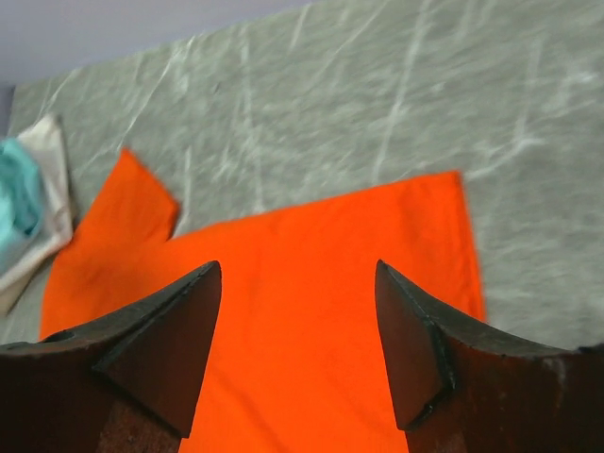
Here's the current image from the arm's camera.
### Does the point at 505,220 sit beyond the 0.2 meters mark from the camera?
Yep.

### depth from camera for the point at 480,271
32.4 centimeters.

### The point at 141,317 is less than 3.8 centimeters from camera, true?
Nope.

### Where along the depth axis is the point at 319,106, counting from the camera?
41.6 centimeters.

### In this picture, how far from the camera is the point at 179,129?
50.3 centimeters.

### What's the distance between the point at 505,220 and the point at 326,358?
21.1 centimeters.

